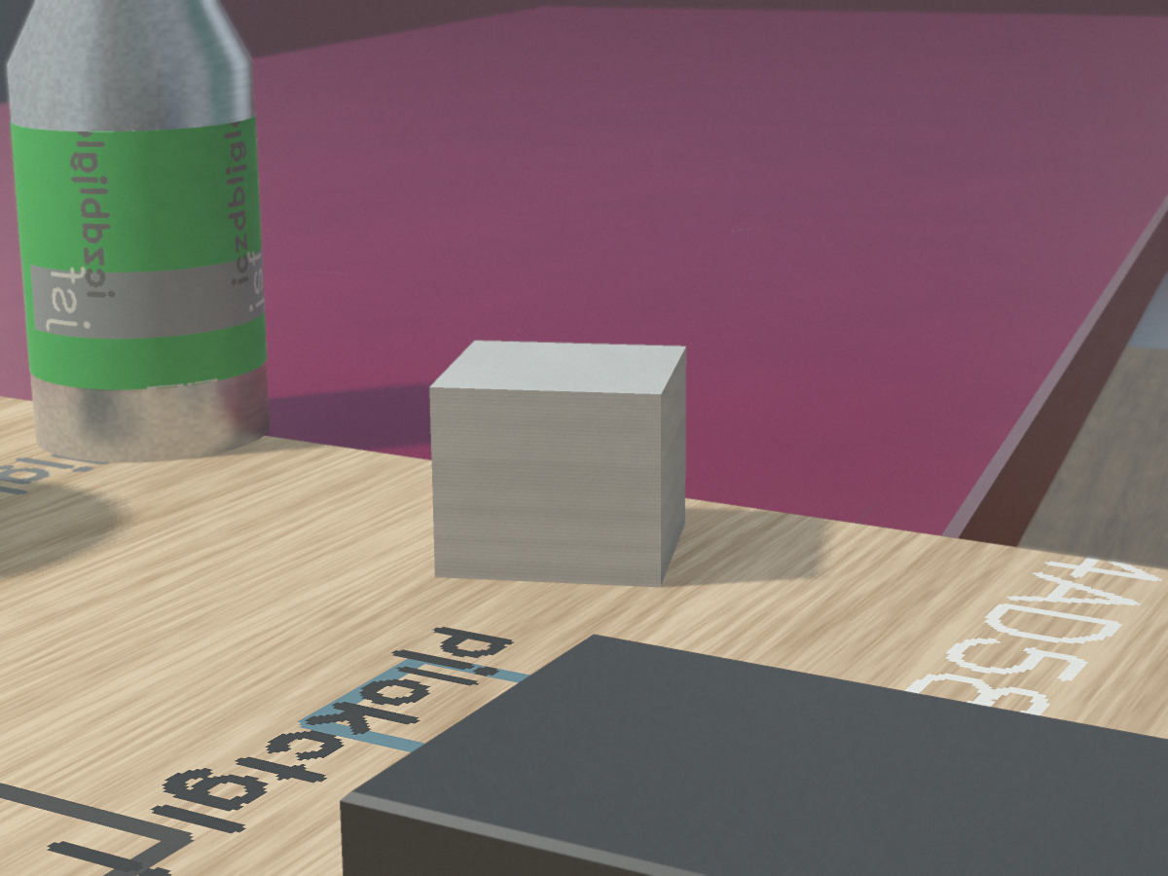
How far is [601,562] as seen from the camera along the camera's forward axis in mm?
352

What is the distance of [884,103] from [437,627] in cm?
76.8

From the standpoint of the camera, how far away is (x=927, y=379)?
498 millimetres

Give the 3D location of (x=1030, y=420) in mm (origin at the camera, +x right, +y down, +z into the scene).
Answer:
(97, -4, 467)

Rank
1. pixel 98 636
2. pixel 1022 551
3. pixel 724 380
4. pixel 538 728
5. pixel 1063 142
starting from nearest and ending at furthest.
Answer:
pixel 538 728 < pixel 98 636 < pixel 1022 551 < pixel 724 380 < pixel 1063 142

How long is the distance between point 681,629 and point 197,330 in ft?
0.460

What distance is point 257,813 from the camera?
270 mm

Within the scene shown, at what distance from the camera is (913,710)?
0.732 ft

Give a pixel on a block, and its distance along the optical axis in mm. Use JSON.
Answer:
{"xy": [559, 462], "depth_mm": 349}

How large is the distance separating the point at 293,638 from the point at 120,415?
11.2 centimetres

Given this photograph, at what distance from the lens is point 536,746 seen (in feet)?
0.705

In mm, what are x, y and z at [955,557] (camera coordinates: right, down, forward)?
(63, 20, 366)

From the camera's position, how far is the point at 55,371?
428mm

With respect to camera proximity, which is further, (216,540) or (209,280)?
(209,280)

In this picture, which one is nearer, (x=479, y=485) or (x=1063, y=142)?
(x=479, y=485)

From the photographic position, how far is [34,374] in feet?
1.428

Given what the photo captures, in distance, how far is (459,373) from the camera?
0.359 m

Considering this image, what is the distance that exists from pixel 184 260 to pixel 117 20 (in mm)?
47
